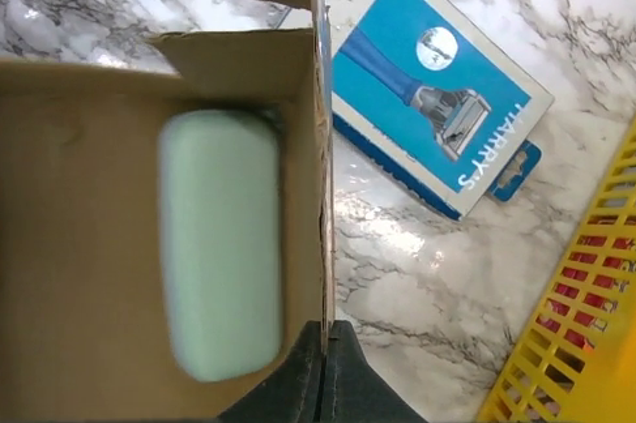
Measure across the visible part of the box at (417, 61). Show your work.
Actual size ≈ 11.9 cm
Edge pixels: (349, 139), (460, 13)
Size in pixels = √((460 - 349)² + (139 - 13)²) = 168 px
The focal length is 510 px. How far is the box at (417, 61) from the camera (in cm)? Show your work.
Distance from the camera = focal length · actual size / size in pixels = 510 · 11.9 / 168 = 36.1 cm
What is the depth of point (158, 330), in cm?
36.7
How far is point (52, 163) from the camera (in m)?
0.327
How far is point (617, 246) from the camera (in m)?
0.367
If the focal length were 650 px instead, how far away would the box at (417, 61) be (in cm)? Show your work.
Distance from the camera = focal length · actual size / size in pixels = 650 · 11.9 / 168 = 46.0 cm
